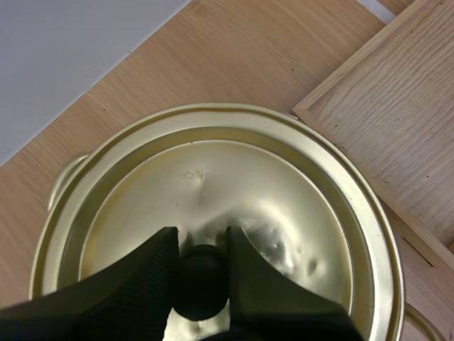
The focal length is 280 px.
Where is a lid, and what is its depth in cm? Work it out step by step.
Pixel: (197, 168)
Edges: (60, 191), (390, 232)
Apparent span = sqrt((390 - 60)^2 + (232 - 191)^2) = 333 px
Real span: about 17.0 cm
Distance = focal length * real span / apparent span = 280 * 17.0 / 333 = 14.3 cm
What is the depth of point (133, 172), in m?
0.14
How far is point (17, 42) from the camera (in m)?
0.27
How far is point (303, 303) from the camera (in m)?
0.06
